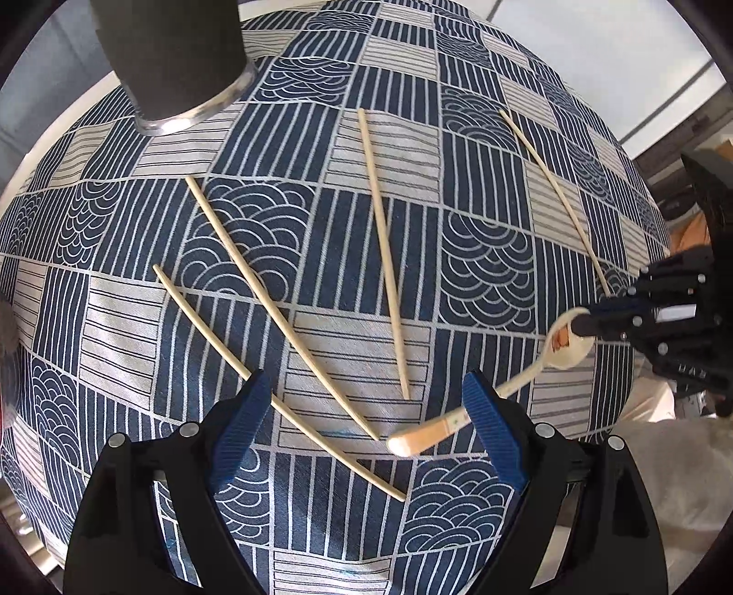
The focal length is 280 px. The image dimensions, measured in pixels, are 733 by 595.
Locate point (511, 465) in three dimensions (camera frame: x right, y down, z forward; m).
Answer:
(0.043, 0.049, 0.064)

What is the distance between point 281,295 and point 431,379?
90 mm

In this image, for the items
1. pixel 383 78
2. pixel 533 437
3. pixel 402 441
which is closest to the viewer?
pixel 533 437

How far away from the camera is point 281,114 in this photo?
16.4 centimetres

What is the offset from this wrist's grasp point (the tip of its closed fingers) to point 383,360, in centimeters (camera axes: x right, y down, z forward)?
(0.9, -0.3, 1.1)

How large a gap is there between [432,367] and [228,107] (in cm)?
23.1

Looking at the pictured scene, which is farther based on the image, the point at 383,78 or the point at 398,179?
the point at 383,78

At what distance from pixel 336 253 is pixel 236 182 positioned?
7.9cm

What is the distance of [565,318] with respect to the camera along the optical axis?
0.15 m

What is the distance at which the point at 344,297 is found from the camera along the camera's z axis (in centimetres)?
14.5

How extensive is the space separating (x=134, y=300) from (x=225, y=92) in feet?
0.54

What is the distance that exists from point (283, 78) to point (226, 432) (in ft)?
0.80

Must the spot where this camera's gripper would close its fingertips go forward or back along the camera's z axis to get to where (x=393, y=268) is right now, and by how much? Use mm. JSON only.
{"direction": "forward", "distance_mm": 21}

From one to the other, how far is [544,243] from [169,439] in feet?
0.78

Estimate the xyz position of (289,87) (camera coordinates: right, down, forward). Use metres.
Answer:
(-0.060, -0.166, 0.170)

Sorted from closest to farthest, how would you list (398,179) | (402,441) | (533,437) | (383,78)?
(533,437)
(402,441)
(398,179)
(383,78)

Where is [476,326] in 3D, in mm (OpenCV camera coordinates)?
(64, 16, 153)

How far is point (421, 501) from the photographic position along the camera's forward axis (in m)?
0.13

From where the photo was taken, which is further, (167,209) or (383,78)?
(383,78)

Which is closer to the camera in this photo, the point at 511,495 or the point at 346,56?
the point at 511,495

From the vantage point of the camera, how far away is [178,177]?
0.14 meters

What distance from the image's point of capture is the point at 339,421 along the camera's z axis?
5.20 inches

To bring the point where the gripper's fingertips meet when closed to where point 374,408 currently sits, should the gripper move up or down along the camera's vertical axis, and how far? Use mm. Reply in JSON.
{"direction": "down", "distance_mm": 22}

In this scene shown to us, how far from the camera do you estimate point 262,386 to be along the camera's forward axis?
4.03 inches

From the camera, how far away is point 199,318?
0.427 ft

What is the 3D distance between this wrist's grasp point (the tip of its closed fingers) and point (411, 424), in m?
0.04

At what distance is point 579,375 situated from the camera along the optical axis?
15.8 centimetres
